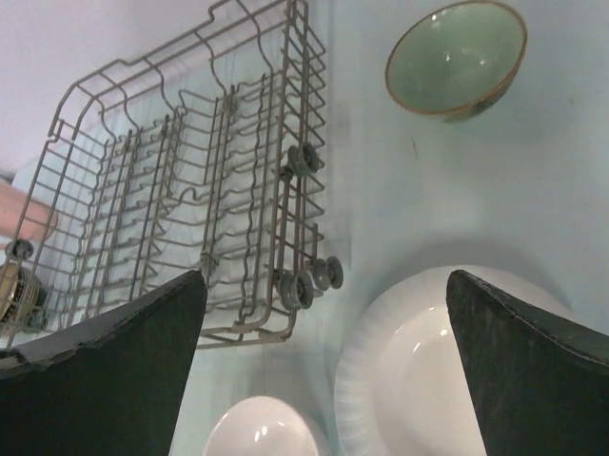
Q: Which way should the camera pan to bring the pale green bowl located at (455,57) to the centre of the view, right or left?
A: right
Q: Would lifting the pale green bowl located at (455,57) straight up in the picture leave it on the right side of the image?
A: yes
